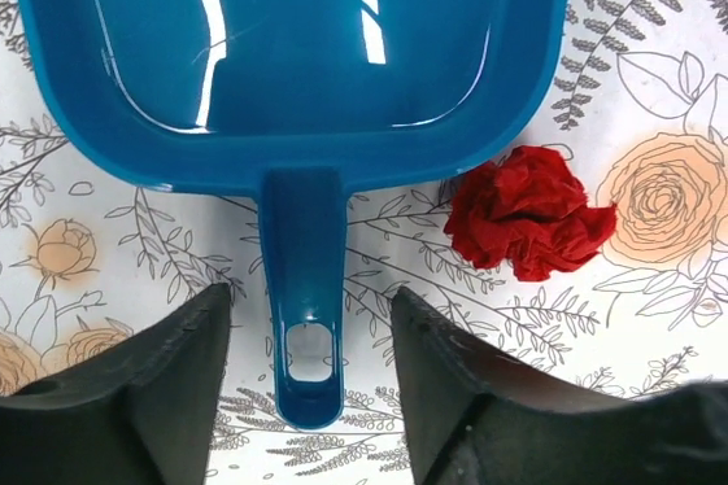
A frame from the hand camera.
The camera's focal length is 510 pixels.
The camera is 13.8 cm above the table.
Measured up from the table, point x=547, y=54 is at 2.1 cm.
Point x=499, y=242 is 2.5 cm above the table.
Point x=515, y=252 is 2.1 cm above the table.
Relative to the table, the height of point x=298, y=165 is 1.6 cm.
